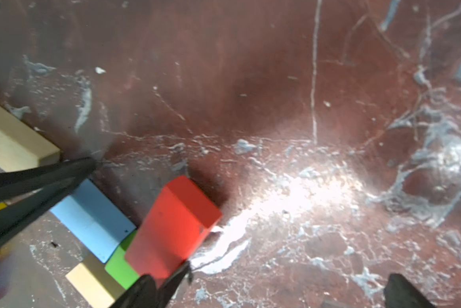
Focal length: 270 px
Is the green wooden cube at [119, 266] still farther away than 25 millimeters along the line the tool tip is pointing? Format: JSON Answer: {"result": true}
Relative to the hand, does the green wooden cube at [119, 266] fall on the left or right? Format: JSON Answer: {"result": "left"}
